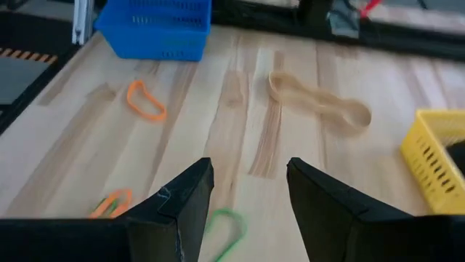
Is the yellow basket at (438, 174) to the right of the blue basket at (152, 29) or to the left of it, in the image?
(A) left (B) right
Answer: B
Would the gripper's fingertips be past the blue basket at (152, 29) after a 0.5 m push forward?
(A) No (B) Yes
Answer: B
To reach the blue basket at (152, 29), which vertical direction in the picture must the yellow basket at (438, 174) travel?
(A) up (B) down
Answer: A
